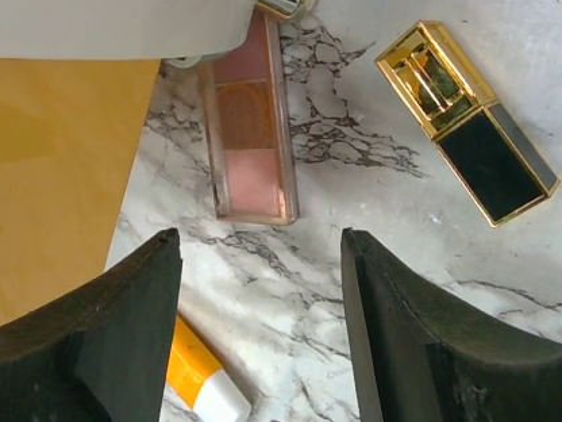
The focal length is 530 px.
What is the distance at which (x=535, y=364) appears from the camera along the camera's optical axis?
0.04 meters

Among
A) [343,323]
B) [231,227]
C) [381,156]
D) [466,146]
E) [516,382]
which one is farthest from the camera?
[231,227]

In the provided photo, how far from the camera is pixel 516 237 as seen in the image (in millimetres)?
202

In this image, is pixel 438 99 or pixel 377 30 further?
pixel 377 30

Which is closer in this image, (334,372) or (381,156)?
(381,156)

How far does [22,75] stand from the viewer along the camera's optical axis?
0.393ft

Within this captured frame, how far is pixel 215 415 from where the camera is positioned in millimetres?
301

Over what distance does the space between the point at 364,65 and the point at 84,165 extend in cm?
12.5

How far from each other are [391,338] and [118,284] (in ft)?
0.17

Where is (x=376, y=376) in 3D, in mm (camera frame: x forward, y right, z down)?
(106, 19, 32)

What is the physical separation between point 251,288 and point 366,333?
0.18 meters

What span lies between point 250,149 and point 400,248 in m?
0.09

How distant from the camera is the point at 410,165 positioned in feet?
0.72

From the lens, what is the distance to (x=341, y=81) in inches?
8.99

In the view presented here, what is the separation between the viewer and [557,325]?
0.20 meters

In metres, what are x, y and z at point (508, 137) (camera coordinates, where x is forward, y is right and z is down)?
(0.175, 0.076, -0.025)

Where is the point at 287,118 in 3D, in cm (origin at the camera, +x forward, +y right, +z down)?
(24.8, 0.3, -4.4)

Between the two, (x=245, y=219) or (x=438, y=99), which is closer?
(x=438, y=99)

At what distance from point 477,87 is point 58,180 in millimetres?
140

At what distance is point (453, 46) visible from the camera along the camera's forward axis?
0.19m

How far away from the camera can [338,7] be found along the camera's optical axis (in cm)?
22.0

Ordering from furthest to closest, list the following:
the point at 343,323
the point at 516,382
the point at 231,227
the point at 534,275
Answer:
the point at 231,227
the point at 343,323
the point at 534,275
the point at 516,382

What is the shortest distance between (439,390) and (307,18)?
0.20 meters
